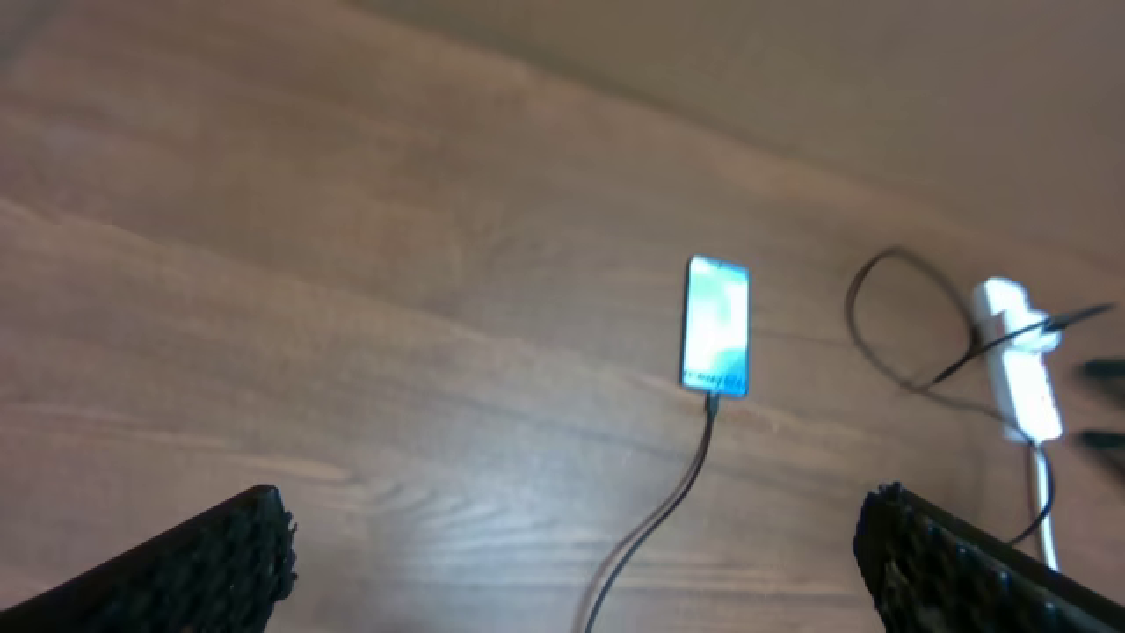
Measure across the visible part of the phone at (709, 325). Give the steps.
Actual span ≈ 7.4 cm
Edge pixels: (683, 324), (747, 327)
Apparent span = √((747 - 683)² + (327 - 324)²) = 64 px
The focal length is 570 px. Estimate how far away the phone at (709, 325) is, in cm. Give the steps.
Distance from the camera = focal length × actual span / apparent span = 570 × 7.4 / 64 = 65.9 cm
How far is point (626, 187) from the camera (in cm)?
68.6
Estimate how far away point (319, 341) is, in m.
0.532
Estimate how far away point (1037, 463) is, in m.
0.670
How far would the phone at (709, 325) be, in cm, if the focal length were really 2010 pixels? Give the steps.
Distance from the camera = focal length × actual span / apparent span = 2010 × 7.4 / 64 = 232.4 cm
